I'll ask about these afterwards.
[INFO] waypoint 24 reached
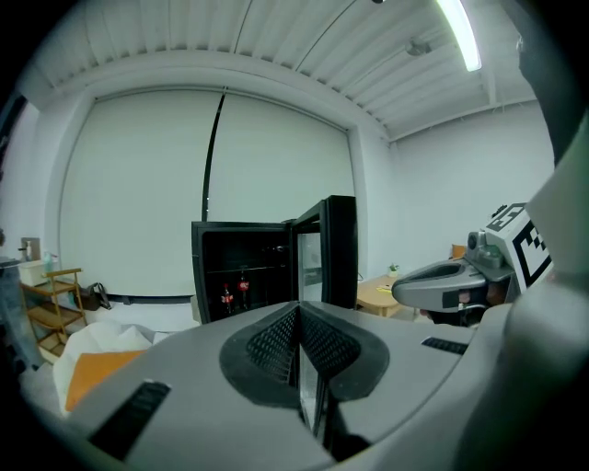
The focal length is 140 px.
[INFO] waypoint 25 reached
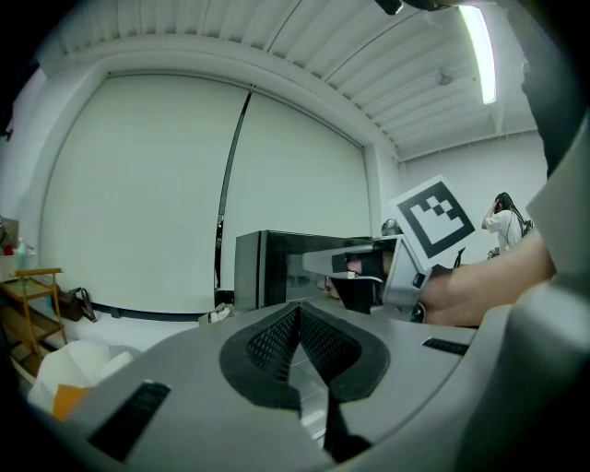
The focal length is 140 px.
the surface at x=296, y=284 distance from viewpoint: 0.26 meters
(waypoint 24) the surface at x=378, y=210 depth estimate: 1.72 meters
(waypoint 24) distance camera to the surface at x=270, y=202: 1.27 meters
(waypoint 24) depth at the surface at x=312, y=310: 0.09 meters
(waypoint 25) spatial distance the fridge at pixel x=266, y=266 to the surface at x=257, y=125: 1.33 meters
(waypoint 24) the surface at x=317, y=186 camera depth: 1.49 meters
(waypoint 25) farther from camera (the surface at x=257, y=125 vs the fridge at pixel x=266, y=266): The surface at x=257, y=125
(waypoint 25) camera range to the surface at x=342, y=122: 1.42 meters
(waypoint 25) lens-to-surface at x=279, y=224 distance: 1.13 meters
